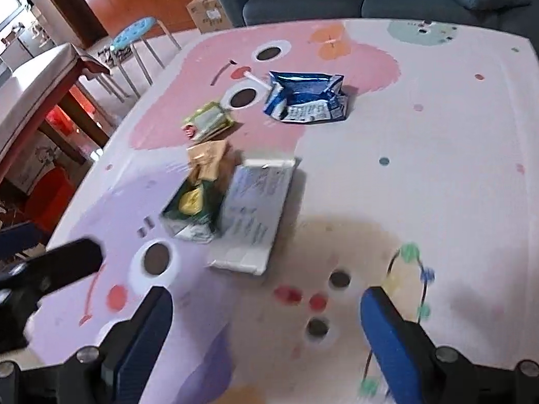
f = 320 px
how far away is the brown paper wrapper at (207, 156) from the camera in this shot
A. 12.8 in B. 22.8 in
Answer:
A
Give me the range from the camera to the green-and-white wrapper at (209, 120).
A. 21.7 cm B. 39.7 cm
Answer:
B
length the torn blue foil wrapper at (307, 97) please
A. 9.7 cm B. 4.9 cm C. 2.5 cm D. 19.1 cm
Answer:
A
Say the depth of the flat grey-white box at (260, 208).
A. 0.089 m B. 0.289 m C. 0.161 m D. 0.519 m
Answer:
B
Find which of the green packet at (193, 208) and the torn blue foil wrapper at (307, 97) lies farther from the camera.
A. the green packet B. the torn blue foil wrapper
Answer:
B
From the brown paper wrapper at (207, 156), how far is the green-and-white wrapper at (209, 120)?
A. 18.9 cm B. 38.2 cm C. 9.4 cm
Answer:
C
